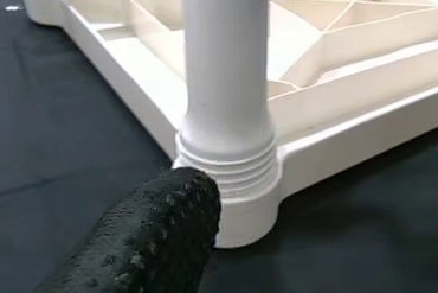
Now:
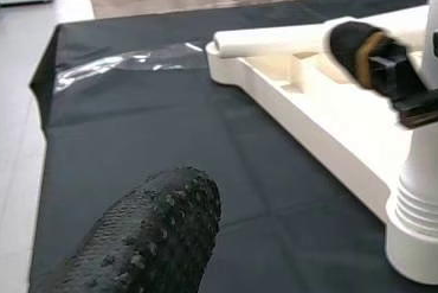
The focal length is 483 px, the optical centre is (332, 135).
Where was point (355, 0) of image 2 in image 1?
out of view
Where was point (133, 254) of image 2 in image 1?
on the gripper
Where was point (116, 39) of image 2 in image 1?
out of view
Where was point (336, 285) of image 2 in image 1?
hidden
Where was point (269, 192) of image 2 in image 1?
[66, 154]
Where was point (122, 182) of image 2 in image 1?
out of view
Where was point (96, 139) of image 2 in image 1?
out of view
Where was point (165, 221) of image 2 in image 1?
on the gripper
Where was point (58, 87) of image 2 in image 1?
out of view
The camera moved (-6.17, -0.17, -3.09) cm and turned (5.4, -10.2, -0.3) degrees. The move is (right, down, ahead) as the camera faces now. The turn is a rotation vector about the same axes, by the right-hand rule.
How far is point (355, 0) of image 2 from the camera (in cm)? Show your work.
In image 1: out of view, so can't triangulate
Depth by eye ~ 77.5 cm
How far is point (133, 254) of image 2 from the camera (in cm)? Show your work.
In image 1: it moves with the camera, so can't triangulate
Depth by eye ~ 6.8 cm
